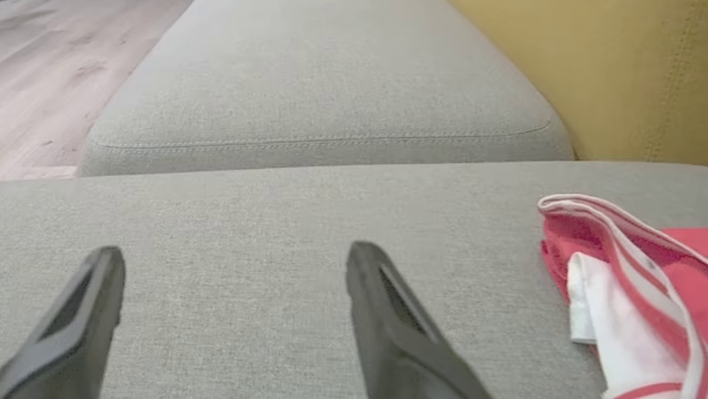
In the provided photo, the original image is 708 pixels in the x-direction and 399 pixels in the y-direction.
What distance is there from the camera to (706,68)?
0.56 m

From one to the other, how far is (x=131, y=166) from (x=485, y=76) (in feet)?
1.39

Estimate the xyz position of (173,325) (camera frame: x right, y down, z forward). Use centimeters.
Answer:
(-9.0, 6.4, 27.0)

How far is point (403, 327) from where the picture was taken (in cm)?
8.9

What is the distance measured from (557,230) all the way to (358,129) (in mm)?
315

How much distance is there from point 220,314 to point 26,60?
226.9cm

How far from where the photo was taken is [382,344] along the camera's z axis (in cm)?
8.7

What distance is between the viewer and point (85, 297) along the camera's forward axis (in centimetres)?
8.8

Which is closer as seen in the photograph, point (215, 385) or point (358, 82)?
point (215, 385)

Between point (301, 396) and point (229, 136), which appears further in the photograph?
point (229, 136)

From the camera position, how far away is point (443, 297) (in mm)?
306

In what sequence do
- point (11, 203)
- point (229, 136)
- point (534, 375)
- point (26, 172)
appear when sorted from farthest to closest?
point (26, 172) > point (229, 136) > point (11, 203) > point (534, 375)

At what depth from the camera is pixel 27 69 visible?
1955 millimetres

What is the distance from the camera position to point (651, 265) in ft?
0.88

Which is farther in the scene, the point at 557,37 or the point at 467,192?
the point at 557,37

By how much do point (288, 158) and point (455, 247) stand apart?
11.37 inches

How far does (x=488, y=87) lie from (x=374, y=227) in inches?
14.91

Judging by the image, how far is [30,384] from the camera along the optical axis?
0.225 ft

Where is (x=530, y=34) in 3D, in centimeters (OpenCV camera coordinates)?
(23.3, -22.3, 83.3)

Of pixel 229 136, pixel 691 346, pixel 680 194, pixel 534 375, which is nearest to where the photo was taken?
pixel 691 346

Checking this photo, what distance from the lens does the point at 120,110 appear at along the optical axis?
639mm

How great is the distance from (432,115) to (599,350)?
0.40m

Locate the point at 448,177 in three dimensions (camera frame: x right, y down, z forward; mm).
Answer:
(69, -16, 452)
